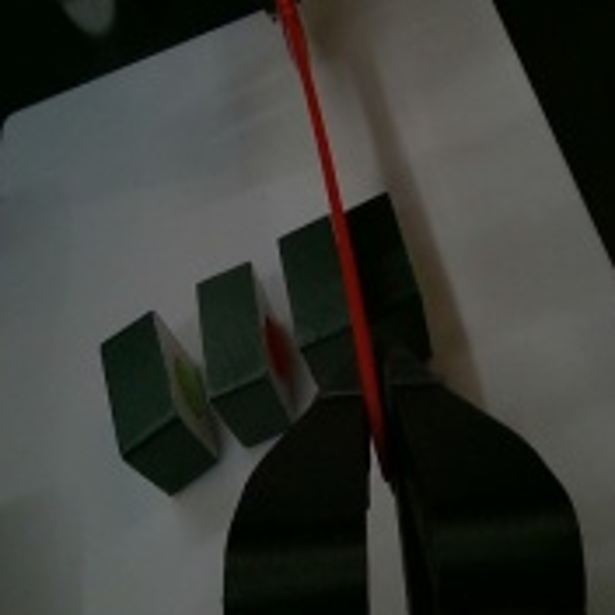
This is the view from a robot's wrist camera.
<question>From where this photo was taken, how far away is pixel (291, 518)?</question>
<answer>7.7 centimeters.</answer>
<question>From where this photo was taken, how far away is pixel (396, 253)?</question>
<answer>14.9 centimeters.</answer>
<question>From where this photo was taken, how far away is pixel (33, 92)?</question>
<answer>26.8 centimeters.</answer>
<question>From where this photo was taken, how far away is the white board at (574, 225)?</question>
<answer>17.2 centimeters.</answer>
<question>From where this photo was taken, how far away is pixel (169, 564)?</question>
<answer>16.7 centimeters.</answer>
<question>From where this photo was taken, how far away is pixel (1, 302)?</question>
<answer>22.3 centimeters.</answer>
